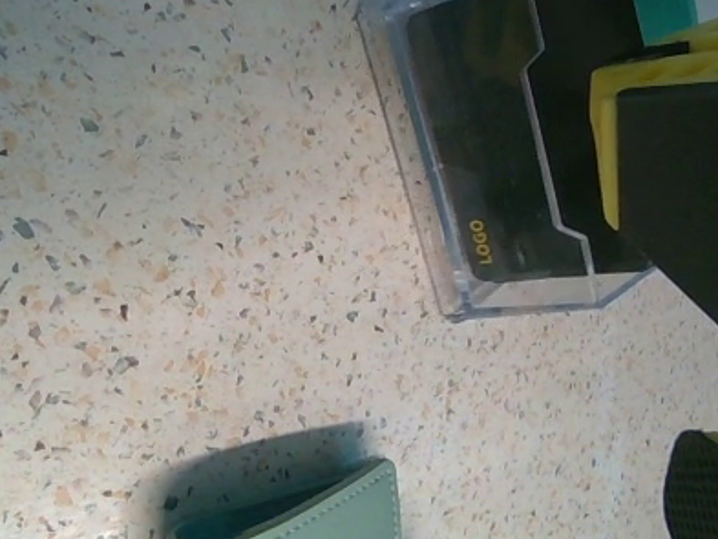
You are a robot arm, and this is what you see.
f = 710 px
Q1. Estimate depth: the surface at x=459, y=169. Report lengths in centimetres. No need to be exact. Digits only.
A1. 22

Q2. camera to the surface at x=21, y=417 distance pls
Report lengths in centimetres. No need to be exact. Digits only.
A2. 15

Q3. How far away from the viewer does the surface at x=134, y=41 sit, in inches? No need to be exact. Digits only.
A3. 6

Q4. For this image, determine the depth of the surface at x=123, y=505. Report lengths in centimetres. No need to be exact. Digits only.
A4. 16

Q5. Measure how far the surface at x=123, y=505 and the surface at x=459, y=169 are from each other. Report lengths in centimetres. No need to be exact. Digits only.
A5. 13

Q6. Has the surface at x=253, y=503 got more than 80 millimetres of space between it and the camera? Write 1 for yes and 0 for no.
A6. 1

